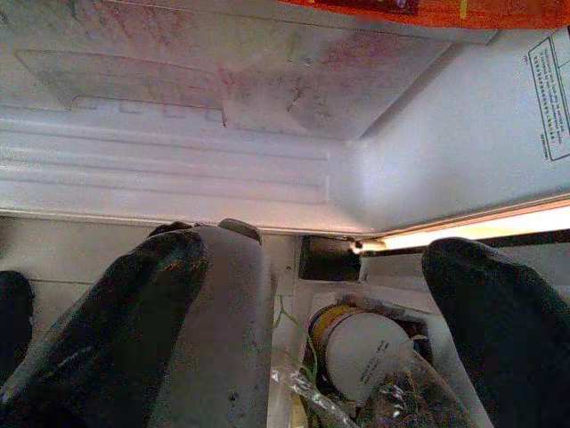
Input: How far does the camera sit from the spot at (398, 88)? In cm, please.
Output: 31.6 centimeters.
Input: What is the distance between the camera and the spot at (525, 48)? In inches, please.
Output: 8.0 inches.
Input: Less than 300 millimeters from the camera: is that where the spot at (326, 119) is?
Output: No.
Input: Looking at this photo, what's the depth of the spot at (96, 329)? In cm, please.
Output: 6.0 centimeters.
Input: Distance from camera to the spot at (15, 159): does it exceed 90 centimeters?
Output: No.
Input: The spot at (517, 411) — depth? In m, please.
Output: 0.068 meters.
